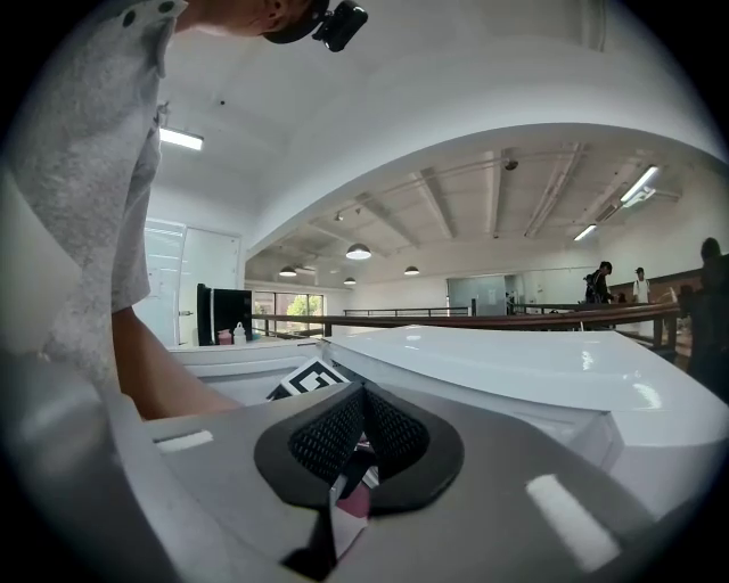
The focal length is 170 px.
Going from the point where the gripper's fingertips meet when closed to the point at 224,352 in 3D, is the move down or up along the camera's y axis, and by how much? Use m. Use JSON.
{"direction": "down", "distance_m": 0.036}

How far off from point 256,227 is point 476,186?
4278mm

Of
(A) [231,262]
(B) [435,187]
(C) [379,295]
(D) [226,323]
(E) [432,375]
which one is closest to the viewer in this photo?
(E) [432,375]

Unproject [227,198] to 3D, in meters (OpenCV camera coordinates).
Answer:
(-2.414, -1.644, 2.290)

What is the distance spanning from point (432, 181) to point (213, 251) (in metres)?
4.135

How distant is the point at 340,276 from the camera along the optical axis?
5.161 meters

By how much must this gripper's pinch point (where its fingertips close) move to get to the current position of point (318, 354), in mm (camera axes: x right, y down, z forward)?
(-75, 55, 177)

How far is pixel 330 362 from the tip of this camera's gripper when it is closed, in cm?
19.3

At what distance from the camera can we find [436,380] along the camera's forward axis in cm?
12.0

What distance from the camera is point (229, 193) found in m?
2.300

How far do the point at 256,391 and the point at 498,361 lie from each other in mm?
329

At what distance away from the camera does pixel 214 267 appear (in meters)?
2.247

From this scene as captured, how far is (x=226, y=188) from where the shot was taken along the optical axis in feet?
7.323

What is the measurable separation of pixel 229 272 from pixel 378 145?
284.6 centimetres

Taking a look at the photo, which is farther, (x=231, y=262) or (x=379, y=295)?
(x=379, y=295)

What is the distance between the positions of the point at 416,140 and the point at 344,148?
31.29 inches

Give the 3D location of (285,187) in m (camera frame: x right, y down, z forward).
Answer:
(-1.130, -1.486, 2.065)

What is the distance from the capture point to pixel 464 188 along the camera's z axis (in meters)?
2.951

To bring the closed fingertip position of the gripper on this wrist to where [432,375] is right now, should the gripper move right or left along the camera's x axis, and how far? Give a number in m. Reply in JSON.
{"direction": "right", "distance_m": 0.060}

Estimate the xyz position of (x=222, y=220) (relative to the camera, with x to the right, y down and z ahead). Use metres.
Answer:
(-2.429, -1.233, 2.291)

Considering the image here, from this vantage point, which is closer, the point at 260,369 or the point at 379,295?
the point at 260,369

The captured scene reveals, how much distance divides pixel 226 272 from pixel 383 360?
10.649 ft

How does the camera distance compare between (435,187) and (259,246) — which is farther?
(435,187)

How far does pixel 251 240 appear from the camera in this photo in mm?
2713

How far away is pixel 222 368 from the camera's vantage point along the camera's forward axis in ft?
0.658

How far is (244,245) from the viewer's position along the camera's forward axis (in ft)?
8.568

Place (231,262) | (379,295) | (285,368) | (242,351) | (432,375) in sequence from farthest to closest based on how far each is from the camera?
(379,295)
(231,262)
(285,368)
(242,351)
(432,375)
